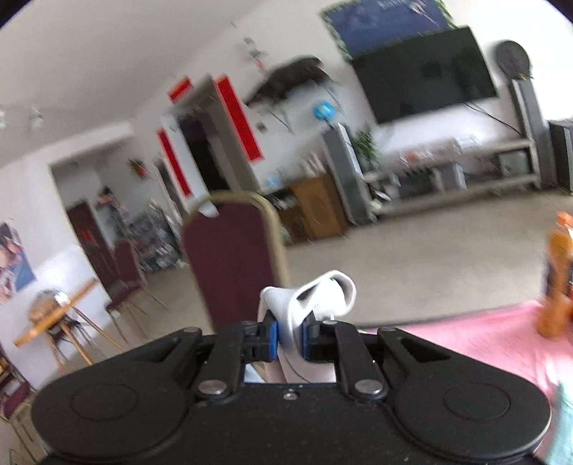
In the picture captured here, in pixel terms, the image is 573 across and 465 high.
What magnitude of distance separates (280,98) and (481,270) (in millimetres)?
2117

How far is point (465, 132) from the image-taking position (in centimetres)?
174.7

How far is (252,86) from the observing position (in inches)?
93.73

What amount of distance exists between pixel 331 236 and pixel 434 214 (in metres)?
0.969

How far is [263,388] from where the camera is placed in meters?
0.056

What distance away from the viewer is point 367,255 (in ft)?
6.340

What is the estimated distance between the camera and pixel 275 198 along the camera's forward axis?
8.519ft

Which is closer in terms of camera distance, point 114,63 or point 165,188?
point 114,63

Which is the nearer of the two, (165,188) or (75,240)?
(75,240)

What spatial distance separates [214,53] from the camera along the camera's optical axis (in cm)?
232.9

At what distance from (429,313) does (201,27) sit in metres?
3.127

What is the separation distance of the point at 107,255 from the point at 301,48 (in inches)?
193.80

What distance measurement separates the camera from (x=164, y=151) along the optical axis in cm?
335.5

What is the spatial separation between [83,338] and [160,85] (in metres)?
3.387

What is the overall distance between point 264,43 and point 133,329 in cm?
322.2

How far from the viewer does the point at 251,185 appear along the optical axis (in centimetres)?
310.0

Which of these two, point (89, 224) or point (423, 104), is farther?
point (89, 224)

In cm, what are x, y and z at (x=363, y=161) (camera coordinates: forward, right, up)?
(221.8, 63.7, 77.3)

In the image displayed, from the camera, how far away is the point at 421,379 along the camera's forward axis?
0.055 m

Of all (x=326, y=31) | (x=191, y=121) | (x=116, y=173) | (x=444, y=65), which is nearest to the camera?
(x=444, y=65)

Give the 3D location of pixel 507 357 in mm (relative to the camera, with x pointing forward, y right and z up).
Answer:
(398, 466, -237)

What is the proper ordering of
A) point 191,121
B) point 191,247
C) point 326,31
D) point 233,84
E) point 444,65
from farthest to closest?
point 191,121
point 233,84
point 326,31
point 444,65
point 191,247

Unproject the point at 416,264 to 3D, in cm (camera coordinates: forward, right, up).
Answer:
(155.3, 78.6, -10.3)
